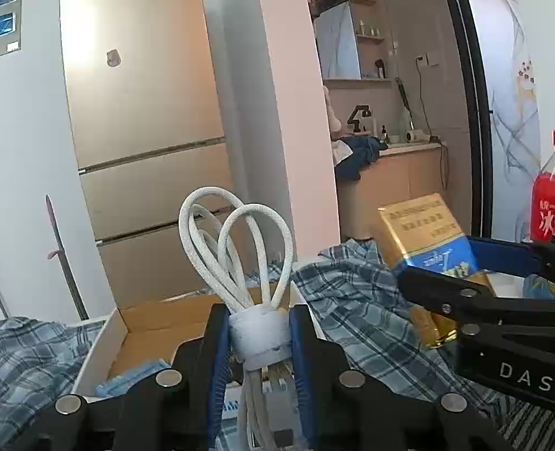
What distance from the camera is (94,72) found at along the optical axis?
0.90m

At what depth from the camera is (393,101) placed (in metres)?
2.08

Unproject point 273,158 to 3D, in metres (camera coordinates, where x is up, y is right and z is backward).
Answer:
(0.290, -0.015, -1.447)

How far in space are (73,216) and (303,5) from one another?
1433 millimetres

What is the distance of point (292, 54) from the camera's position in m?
1.28

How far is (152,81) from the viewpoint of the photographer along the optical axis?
99.7 centimetres

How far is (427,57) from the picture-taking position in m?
1.83

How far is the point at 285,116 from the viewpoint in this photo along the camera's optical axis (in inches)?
51.99

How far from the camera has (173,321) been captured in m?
0.42

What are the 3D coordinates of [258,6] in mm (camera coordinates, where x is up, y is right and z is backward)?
(916, -66, -1197)

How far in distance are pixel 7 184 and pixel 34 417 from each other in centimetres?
147.5

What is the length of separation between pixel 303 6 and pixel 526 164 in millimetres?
1461

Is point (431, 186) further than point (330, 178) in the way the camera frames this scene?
Yes

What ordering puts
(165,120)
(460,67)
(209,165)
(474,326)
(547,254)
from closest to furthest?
(474,326) → (547,254) → (165,120) → (209,165) → (460,67)

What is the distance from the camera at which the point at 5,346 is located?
1.060 ft

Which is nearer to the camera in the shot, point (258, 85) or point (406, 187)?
point (258, 85)

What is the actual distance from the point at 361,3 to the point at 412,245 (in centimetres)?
230.0

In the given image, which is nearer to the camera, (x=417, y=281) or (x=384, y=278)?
(x=417, y=281)

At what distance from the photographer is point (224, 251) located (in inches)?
5.24

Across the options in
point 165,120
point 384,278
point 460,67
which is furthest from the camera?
point 460,67

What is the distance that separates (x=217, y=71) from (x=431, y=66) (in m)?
1.34

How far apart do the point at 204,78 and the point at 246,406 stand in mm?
1149

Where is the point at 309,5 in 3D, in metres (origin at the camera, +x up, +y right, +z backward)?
(1.022, 0.161, -1.320)
